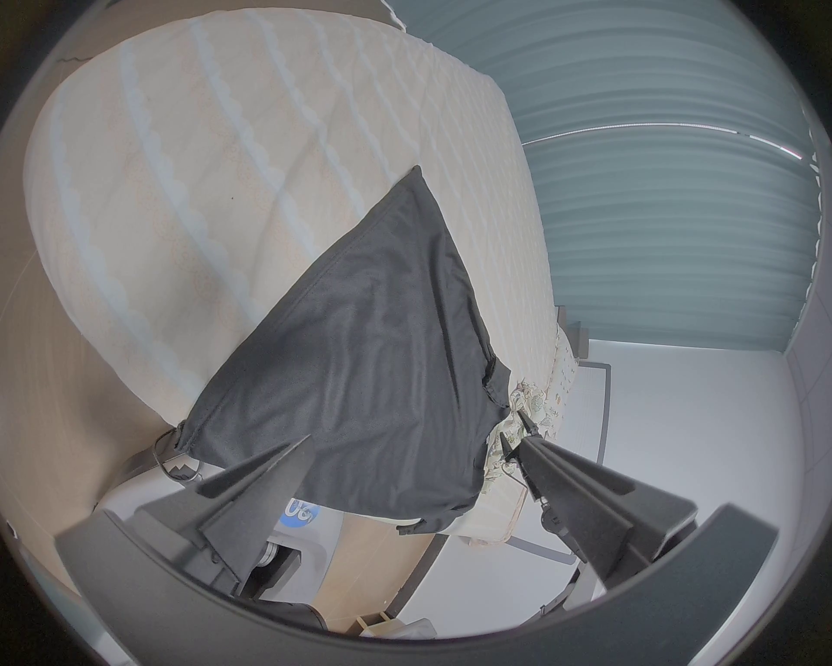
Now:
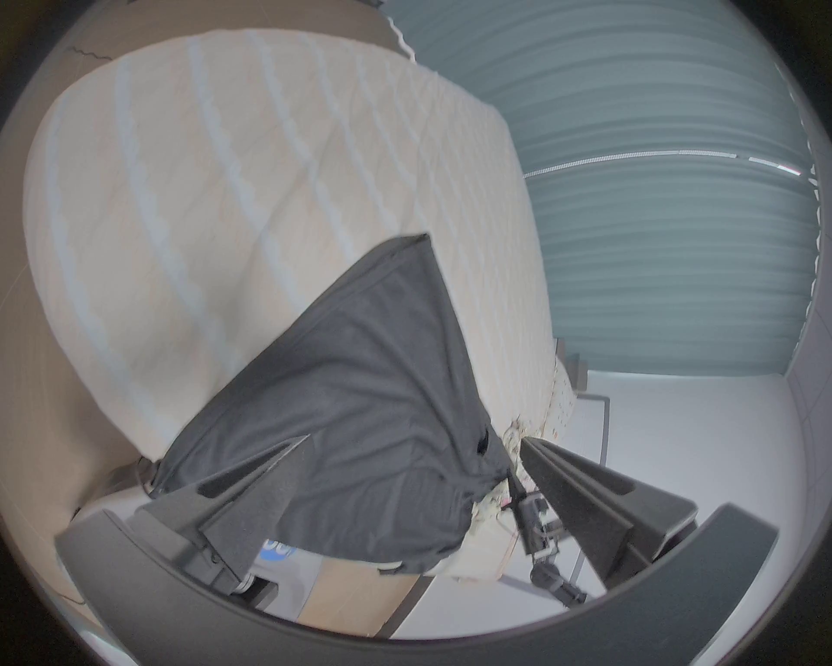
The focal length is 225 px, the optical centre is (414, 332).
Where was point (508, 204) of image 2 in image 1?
[507, 170]
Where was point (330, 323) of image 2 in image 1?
[347, 276]
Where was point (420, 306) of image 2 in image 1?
[428, 263]
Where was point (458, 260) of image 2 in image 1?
[461, 222]
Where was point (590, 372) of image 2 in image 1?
[592, 340]
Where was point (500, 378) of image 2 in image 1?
[505, 340]
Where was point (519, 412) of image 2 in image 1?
[524, 375]
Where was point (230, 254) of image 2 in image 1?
[250, 212]
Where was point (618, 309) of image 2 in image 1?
[619, 278]
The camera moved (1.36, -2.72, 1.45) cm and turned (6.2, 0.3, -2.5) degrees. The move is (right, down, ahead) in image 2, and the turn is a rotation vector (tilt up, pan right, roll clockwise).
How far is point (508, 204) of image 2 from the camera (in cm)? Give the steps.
Match in image 1: (507, 170)
Lens distortion: too large to triangulate
Depth by eye ≈ 66.7 cm
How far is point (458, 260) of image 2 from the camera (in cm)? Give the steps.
Match in image 1: (461, 222)
Lens distortion: too large to triangulate
Depth by eye ≈ 39.5 cm
